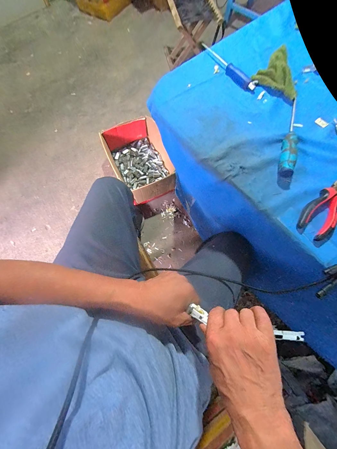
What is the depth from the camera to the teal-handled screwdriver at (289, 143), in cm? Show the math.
Opposite edges: (295, 98), (282, 178)
Actual span parallel to the image plane ≈ 17.1 cm
Span in pixels = √((295 − 282)² + (178 − 98)²) = 81 px
Focal length ≈ 200 px
Depth = focal length × actual span ÷ span in pixels = 200 × 17.1 ÷ 81 = 42.2 cm
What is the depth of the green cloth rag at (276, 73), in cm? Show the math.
Opposite edges: (284, 45), (253, 81)
Actual span parallel to the image plane ≈ 11.4 cm
Span in pixels = √((284 − 253)² + (81 − 45)²) = 48 px
Depth = focal length × actual span ÷ span in pixels = 200 × 11.4 ÷ 48 = 47.5 cm
